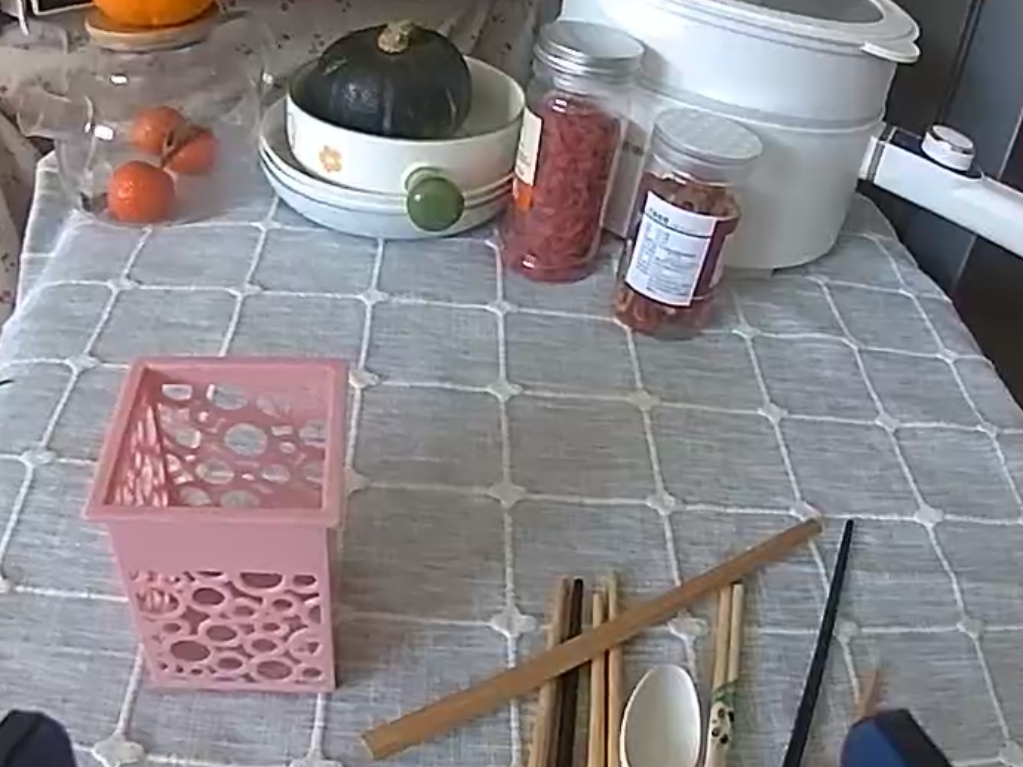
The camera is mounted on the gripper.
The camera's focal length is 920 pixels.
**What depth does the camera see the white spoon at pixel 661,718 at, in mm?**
327mm

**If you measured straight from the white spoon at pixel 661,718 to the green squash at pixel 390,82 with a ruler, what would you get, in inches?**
15.1in

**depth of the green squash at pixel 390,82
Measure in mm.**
504mm

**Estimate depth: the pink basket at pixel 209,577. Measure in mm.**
279mm

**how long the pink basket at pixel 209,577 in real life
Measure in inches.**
4.6in

